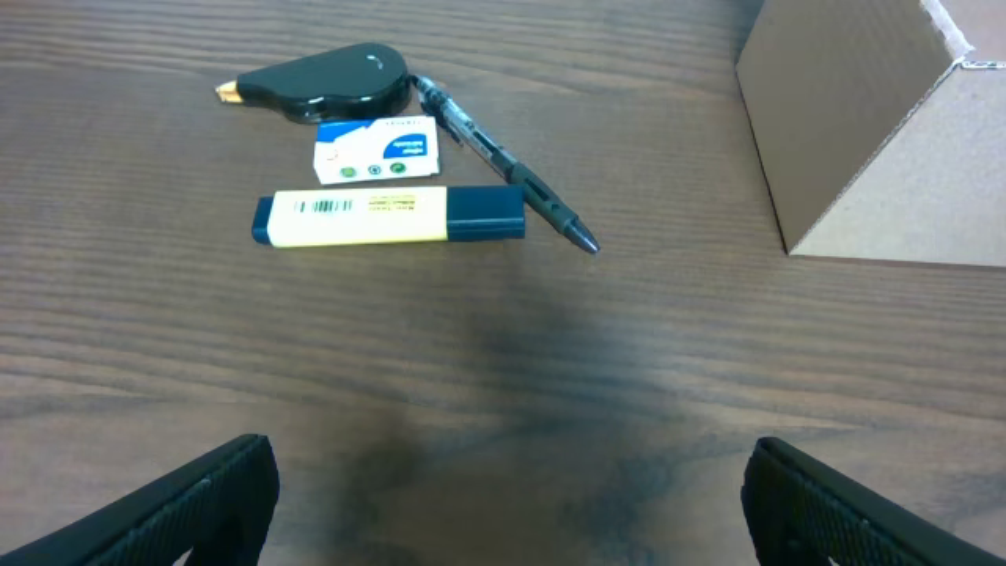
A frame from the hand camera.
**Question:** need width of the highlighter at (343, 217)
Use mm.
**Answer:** Probably around 25 millimetres.

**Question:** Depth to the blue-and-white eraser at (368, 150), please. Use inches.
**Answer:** 9.2 inches.

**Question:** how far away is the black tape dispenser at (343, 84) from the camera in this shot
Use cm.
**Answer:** I'd estimate 25.3 centimetres.

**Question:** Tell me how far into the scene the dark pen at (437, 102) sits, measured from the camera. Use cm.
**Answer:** About 26.0 centimetres.

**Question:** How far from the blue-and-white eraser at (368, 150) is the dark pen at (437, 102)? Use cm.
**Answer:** roughly 5.0 centimetres

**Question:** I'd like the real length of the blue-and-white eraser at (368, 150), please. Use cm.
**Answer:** That's around 5.6 centimetres.

